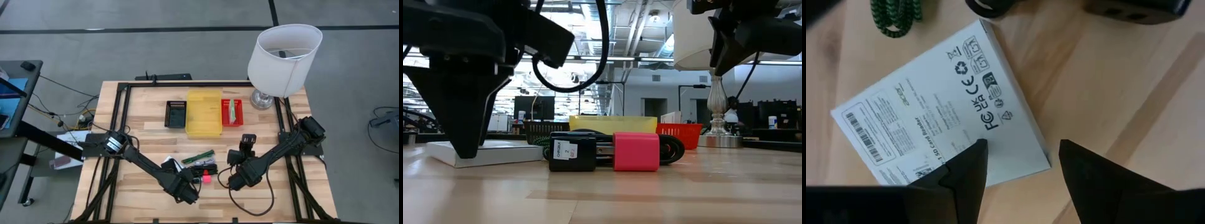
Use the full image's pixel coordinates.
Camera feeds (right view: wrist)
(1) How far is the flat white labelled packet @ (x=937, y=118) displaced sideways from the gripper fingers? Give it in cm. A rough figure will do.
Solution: Left by 5 centimeters
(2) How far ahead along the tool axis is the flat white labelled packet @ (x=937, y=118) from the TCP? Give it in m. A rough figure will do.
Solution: ~0.01 meters
